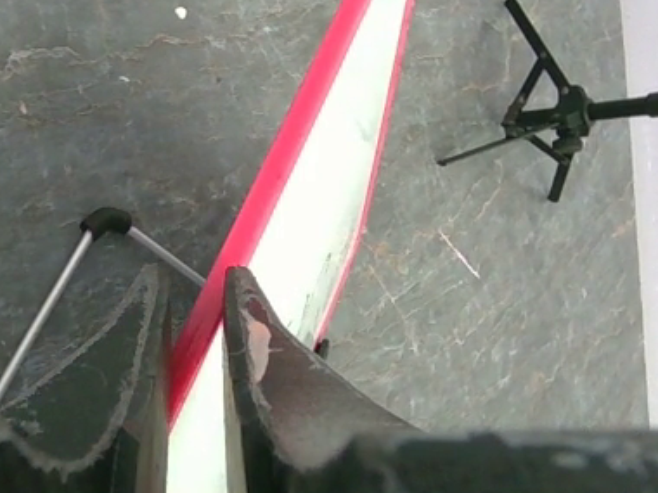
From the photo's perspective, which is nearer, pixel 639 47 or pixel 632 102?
pixel 632 102

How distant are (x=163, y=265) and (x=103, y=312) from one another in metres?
0.043

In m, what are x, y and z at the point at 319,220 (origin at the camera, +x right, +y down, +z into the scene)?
(-0.003, -0.007, 0.206)

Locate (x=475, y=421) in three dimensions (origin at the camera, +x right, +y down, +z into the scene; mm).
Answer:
(110, 135, 625)

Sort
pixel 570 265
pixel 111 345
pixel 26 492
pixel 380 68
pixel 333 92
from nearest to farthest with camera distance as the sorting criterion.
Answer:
1. pixel 26 492
2. pixel 111 345
3. pixel 333 92
4. pixel 380 68
5. pixel 570 265

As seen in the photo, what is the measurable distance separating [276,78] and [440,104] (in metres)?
0.180

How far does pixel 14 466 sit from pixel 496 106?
0.652 m

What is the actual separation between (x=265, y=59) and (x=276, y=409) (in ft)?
1.263

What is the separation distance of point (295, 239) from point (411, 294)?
378mm

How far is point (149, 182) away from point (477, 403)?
1.179ft

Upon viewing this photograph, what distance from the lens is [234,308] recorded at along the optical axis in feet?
0.379

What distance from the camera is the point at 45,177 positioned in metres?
0.331

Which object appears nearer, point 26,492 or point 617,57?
point 26,492

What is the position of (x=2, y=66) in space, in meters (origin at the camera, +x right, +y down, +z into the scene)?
(-0.146, -0.081, 0.313)

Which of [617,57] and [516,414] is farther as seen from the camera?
[617,57]

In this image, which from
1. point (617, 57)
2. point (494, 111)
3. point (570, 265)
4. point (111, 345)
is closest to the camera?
point (111, 345)

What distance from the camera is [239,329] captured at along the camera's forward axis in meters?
0.106

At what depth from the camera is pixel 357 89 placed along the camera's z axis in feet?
0.636

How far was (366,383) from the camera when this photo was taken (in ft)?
1.699

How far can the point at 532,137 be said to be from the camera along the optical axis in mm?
636

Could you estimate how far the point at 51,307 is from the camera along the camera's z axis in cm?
33.4

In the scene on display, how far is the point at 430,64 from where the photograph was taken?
576mm

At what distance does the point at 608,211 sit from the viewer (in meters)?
0.832
